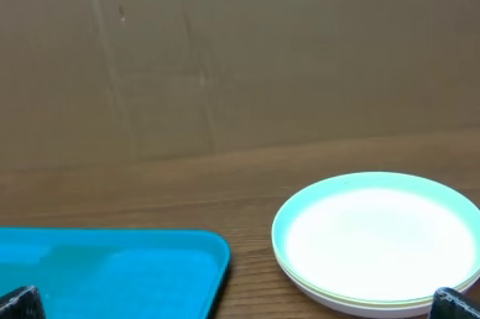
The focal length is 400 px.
the tray at x=53, y=299 depth along approach from the fingertips (m): 0.226
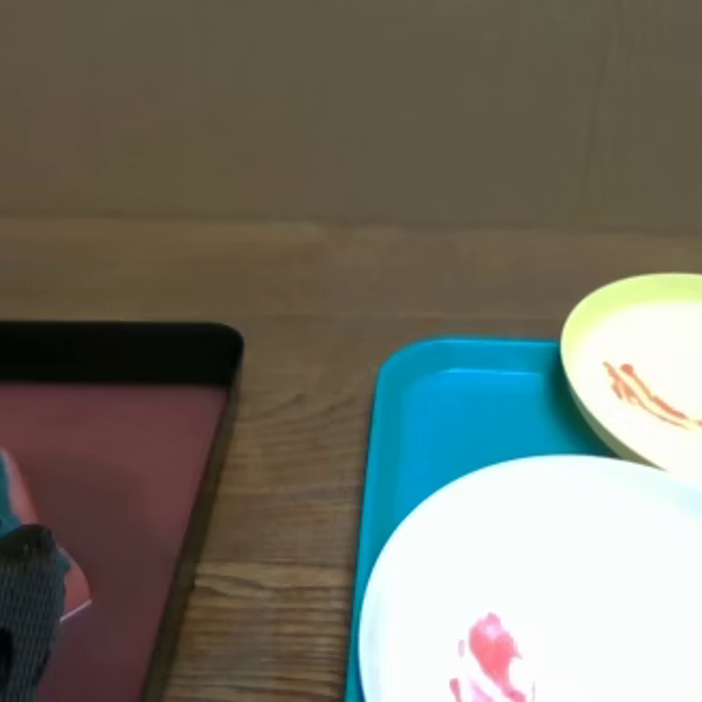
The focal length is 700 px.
the white plate at x=572, y=572 depth along approach from the fingertips (m): 0.143
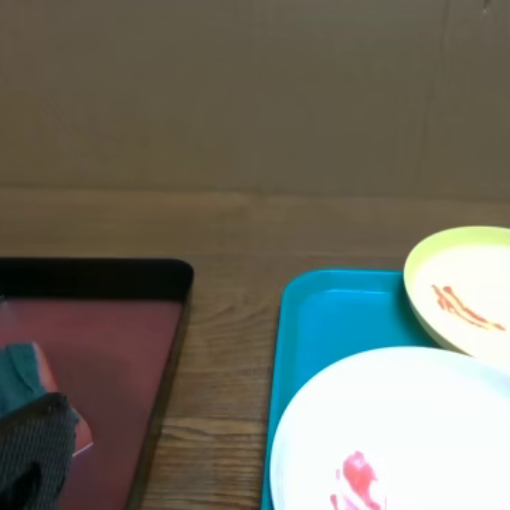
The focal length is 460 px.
the white plate at x=411, y=424 depth along approach from the fingertips (m): 0.143
